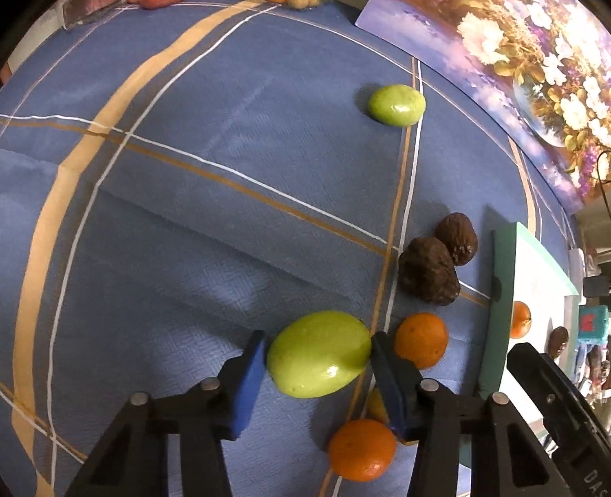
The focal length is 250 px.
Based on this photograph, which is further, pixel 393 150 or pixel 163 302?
pixel 393 150

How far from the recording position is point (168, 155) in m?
0.13

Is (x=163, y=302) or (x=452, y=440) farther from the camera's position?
(x=163, y=302)

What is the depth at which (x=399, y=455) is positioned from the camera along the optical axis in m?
0.12

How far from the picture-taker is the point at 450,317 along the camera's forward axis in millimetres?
159

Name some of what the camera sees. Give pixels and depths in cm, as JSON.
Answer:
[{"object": "blue plaid cloth", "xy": [199, 236], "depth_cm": 12.5}, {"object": "orange", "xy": [422, 340], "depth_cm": 12.1}]

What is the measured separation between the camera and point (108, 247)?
0.11m

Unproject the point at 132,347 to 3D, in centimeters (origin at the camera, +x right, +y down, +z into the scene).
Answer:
(-9.2, 5.0, 10.1)

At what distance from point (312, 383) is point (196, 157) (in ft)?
0.45

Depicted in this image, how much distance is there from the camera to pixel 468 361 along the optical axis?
0.515 ft

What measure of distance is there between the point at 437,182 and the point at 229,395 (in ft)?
0.68

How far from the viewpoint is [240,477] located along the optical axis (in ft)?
0.32

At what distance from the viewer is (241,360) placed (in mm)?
91

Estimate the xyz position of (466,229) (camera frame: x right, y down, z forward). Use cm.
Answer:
(11.3, -1.6, 15.0)

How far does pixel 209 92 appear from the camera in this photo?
14.6 cm

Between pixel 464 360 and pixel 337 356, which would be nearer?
pixel 337 356

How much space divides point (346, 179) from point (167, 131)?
123 millimetres

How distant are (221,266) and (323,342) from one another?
0.07 metres
